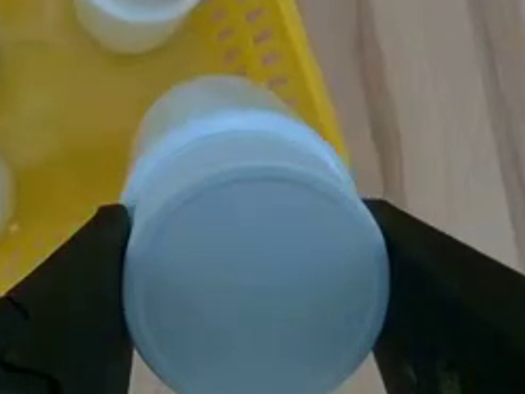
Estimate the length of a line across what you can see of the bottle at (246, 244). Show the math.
Actual span ≈ 3.3 cm
Endpoints: (128, 244), (383, 244)
Span in the image = 383 − 128 = 255 px
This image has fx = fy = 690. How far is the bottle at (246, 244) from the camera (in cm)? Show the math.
Depth = focal length × actual span / span in the image = 690 × 3.3 / 255 = 8.9 cm
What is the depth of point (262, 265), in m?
0.091
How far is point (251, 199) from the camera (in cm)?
8.9
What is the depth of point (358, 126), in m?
0.253
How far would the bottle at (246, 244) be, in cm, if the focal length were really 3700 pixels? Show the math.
Depth = focal length × actual span / span in the image = 3700 × 3.3 / 255 = 47.9 cm
